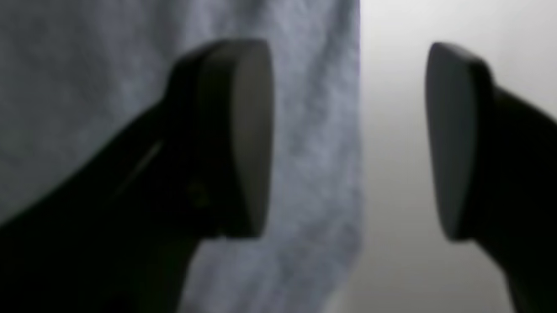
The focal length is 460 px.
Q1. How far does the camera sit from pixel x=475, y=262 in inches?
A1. 11.9 inches

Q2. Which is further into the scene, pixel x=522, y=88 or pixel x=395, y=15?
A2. pixel x=522, y=88

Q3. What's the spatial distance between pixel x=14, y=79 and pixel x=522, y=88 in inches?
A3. 12.9 inches

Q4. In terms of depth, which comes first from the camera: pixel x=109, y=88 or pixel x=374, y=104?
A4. pixel x=109, y=88

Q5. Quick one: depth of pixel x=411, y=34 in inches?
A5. 10.7 inches

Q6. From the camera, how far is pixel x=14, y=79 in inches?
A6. 6.6 inches

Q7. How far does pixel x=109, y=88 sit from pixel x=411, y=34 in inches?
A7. 6.9 inches

